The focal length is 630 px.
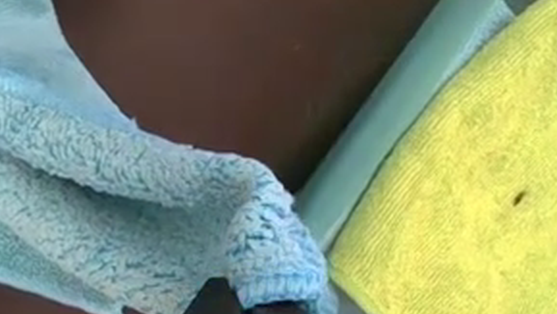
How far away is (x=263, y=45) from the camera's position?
32.0 centimetres

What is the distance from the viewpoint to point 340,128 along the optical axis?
0.336m

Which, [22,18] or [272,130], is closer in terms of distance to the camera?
[22,18]

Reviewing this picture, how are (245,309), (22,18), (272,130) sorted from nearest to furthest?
(245,309) < (22,18) < (272,130)

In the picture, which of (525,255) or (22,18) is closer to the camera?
(22,18)

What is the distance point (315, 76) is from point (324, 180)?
0.056 m

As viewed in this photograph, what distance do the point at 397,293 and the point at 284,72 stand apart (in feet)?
0.399

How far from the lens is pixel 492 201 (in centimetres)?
32.5

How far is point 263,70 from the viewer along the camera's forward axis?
0.320m

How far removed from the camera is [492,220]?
0.325 meters

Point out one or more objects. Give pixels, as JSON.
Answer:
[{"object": "turquoise towel", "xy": [266, 259]}]

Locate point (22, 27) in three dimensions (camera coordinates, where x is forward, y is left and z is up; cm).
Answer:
(26.7, 11.4, 5.8)

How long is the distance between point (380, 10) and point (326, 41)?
34 mm

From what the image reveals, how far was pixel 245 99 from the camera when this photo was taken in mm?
317

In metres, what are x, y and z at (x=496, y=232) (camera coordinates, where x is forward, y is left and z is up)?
(0.325, -0.106, -0.038)

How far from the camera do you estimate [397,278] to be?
0.297 meters

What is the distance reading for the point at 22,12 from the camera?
269mm

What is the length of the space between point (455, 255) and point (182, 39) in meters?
0.168
